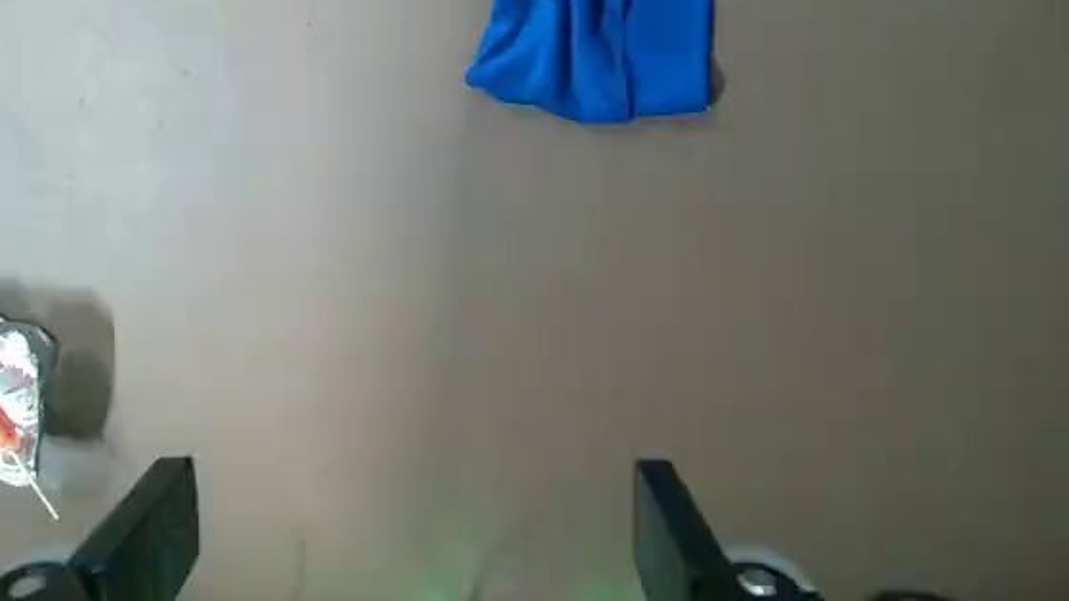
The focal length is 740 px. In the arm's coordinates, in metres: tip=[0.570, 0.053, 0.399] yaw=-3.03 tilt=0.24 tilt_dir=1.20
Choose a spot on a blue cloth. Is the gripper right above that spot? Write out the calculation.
Blue cloth: at (600, 27)
Where the gripper would land: (512, 105)
Gap right in the image ≈ 0.058 m
Gap up in the image ≈ 0.054 m
Image right, in the arm's axes = (cos(yaw), sin(yaw)) = (cos(-3.03), sin(-3.03)) = (-0.994, -0.111)
Image up, in the arm's axes = (-sin(yaw), cos(yaw)) = (0.111, -0.994)
Move = gap right × image right + gap up × image up = 0.058 × (-0.994, -0.111) + 0.054 × (0.111, -0.994) = (-0.052, -0.060) m
New position = tip + move = (0.570, 0.053) + (-0.052, -0.060) = (0.518, -0.007) m
Length of the move = √((-0.052)² + (-0.060)²) = 0.079 m
Lined up (within 0.02 m)? 0.079 ≥ 0.02, so no
